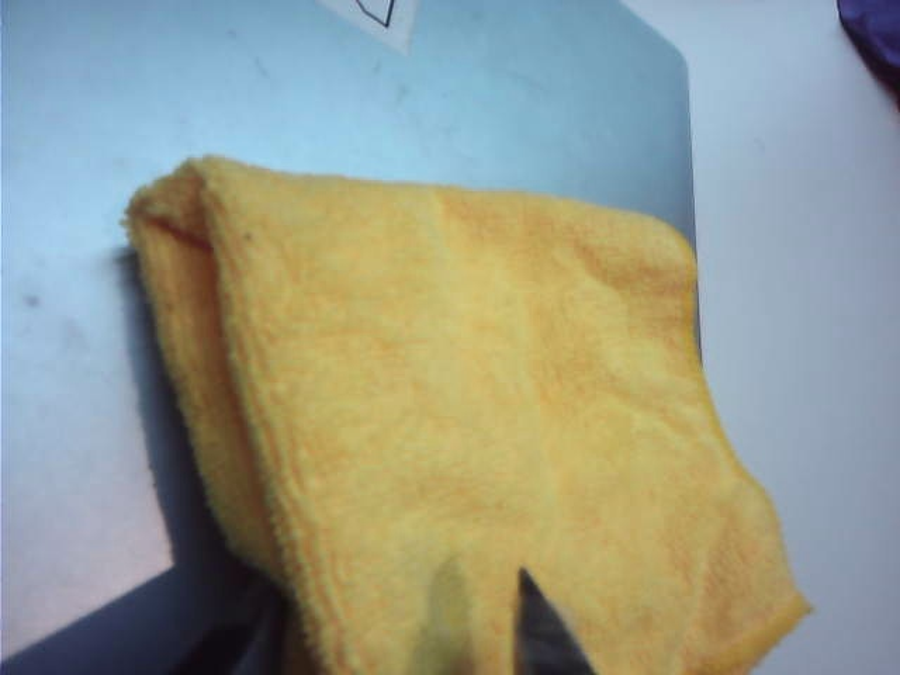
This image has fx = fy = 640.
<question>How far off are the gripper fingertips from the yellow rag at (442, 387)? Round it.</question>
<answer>About 2 in</answer>
